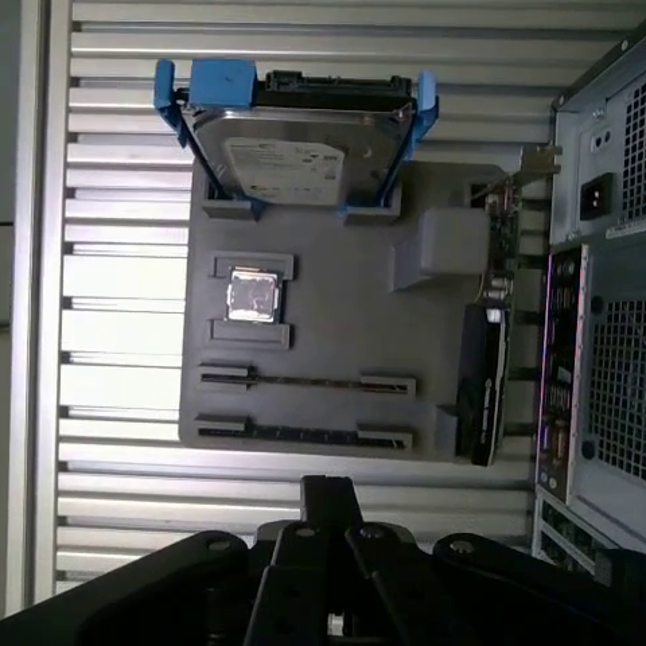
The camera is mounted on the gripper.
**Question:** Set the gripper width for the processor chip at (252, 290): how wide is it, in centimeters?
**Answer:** 3.4

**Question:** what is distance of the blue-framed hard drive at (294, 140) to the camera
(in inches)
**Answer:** 9.7

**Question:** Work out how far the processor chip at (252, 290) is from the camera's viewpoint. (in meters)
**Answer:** 0.356

